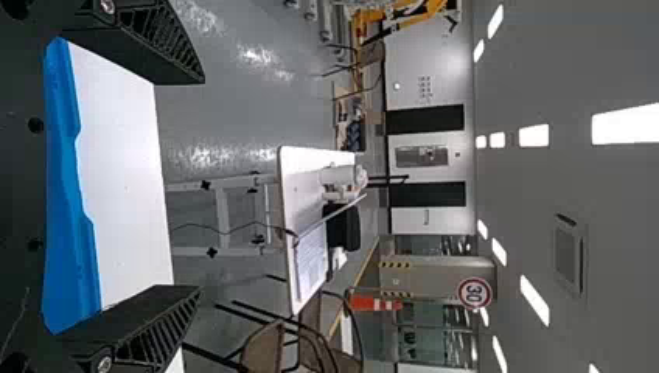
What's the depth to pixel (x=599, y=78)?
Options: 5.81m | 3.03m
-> 3.03m
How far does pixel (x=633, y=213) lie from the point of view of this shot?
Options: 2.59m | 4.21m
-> 2.59m
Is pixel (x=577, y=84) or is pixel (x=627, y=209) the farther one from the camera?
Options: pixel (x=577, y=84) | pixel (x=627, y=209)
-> pixel (x=577, y=84)
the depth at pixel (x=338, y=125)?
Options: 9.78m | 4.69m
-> 4.69m
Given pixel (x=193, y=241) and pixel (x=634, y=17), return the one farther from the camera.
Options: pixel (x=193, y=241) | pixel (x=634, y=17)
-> pixel (x=634, y=17)
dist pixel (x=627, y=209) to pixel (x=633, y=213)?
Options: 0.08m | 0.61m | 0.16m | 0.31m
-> 0.08m
